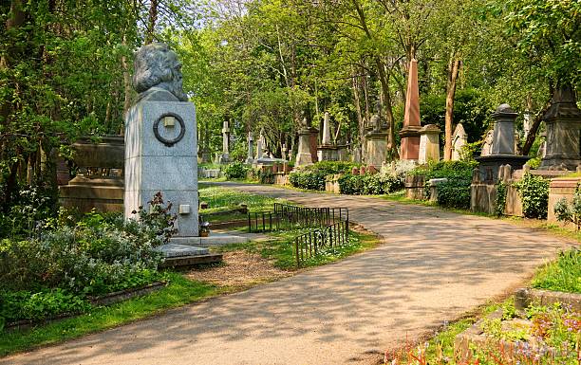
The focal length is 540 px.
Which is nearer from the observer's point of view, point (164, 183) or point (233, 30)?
point (164, 183)

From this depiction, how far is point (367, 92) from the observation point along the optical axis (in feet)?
146

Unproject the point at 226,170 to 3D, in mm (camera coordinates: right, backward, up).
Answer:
(-5672, -47781, 1092)

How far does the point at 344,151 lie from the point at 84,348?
37.4m

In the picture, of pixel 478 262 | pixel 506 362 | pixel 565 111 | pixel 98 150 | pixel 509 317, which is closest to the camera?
pixel 506 362

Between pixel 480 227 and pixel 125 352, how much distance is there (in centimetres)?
1033

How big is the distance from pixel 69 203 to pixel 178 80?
5903 millimetres

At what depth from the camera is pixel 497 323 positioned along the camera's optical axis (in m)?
4.54

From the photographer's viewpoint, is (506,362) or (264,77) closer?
(506,362)

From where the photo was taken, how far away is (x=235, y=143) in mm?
68125

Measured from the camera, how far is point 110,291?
696 cm

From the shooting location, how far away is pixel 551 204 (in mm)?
13523

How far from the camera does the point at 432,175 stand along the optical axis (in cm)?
2089

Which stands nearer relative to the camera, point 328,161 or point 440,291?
point 440,291

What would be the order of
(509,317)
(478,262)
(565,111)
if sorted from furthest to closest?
1. (565,111)
2. (478,262)
3. (509,317)

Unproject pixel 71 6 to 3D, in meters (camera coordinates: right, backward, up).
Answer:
(-5.75, -14.19, 4.64)

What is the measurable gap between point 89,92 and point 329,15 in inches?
672

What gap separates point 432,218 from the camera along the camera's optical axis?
15195 millimetres

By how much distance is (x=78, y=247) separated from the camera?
7.66 metres

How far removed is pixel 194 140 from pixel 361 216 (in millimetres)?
6833

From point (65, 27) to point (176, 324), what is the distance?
50.5 feet

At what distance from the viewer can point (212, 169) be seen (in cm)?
5412

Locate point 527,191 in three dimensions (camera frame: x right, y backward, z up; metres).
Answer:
(6.35, -14.48, -0.23)
